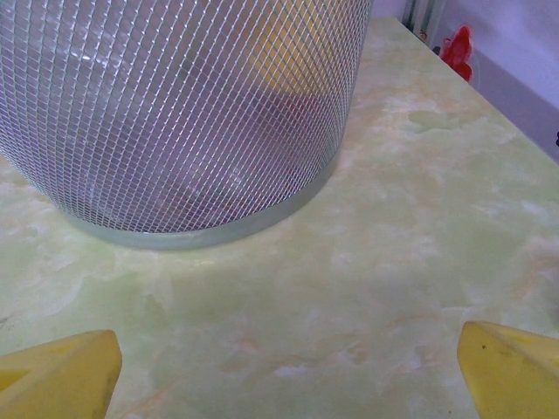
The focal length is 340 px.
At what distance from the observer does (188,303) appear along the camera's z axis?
0.556 feet

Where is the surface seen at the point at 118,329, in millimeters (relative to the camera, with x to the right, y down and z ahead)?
(-78, 57, 161)

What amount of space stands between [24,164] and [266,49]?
5.12 inches

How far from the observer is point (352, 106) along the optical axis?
279mm

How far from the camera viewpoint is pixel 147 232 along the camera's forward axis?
7.43 inches

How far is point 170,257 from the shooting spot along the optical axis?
7.36 inches

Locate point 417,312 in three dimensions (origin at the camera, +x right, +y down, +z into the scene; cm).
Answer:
(6.6, 5.0, 16.4)

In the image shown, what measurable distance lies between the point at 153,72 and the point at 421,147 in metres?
0.193

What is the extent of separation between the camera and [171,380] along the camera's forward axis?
146 millimetres

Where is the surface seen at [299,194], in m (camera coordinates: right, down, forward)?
(0.010, -0.010, 0.205)

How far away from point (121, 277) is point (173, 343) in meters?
0.049

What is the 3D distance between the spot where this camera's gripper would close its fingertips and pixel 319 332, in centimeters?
7.1

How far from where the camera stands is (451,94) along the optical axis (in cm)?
29.0

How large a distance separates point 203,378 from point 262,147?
0.354ft

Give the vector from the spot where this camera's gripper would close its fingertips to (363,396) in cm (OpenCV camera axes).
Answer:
(3.2, 4.2, 4.8)

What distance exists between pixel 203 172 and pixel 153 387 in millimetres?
98

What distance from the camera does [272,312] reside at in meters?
0.166

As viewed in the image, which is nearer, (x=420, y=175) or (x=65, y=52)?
(x=65, y=52)

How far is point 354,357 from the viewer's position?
15.1 centimetres

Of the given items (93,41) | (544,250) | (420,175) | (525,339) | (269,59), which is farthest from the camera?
(420,175)

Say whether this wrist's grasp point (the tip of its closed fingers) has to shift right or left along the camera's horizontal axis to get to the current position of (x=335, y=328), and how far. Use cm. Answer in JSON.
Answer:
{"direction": "right", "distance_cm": 2.4}

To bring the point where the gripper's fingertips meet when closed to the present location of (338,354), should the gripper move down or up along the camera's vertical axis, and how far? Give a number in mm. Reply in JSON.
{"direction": "down", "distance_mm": 29}

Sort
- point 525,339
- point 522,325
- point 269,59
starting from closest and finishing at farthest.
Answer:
point 525,339 → point 269,59 → point 522,325

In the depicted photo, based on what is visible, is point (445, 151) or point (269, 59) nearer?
point (269, 59)

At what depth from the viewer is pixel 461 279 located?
0.175m

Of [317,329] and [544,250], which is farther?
[544,250]

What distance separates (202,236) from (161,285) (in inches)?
1.32
